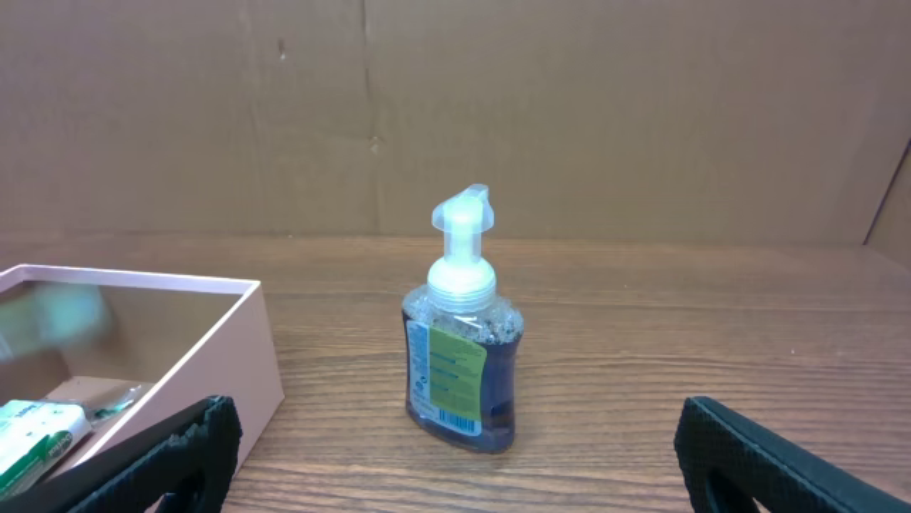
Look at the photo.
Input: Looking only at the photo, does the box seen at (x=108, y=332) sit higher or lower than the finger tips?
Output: Higher
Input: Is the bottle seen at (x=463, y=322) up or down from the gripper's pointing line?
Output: Down
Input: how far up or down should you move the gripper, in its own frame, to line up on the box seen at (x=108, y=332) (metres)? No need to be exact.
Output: 0.13 m down
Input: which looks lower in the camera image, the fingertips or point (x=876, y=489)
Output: Point (x=876, y=489)
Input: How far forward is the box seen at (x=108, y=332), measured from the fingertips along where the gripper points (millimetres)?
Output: 217 mm
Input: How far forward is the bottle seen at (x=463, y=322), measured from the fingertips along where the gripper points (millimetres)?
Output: 162 mm
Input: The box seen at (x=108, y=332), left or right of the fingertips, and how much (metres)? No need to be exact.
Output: 0.26 m left
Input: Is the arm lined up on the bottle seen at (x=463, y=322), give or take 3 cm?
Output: No
